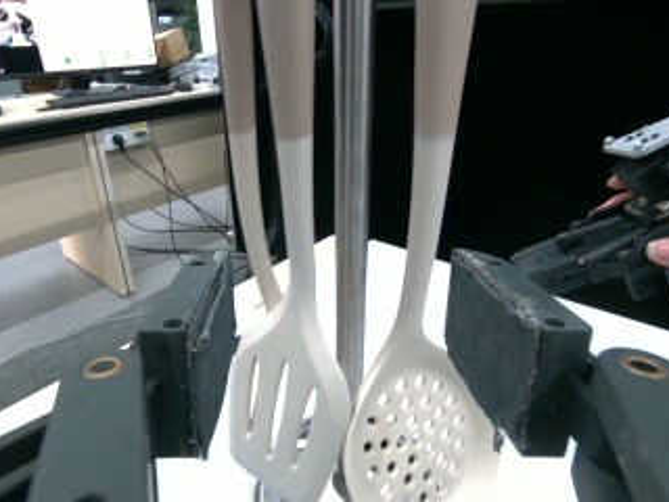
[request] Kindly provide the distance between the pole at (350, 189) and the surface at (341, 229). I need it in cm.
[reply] 2.3 cm or so.
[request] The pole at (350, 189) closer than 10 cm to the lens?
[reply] nope
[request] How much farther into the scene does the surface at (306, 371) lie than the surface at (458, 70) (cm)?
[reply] The surface at (306, 371) is 6.5 cm farther back.
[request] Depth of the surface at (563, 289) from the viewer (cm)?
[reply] Estimated at 37.2 cm.
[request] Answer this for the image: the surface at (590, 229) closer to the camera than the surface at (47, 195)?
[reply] yep
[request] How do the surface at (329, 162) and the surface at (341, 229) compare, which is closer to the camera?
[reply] The surface at (341, 229), by the look of it.
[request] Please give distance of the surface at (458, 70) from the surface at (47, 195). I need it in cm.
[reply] Straight line: 162.5 cm.
